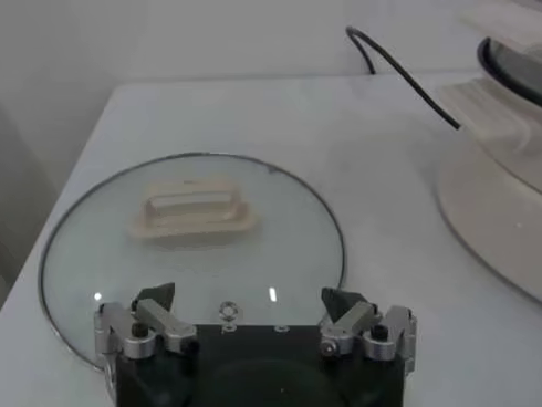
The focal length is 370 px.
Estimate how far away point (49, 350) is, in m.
0.270
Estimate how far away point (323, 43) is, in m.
0.594
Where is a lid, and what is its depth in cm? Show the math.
Location: (201, 220)
Endpoints: (39, 273), (336, 224)
Size in pixels = √((336 - 39)² + (273 - 224)²) = 301 px
Actual size ≈ 27.8 cm
Distance from the camera = focal length × actual size / size in pixels = 370 × 27.8 / 301 = 34.2 cm
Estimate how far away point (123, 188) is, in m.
0.403
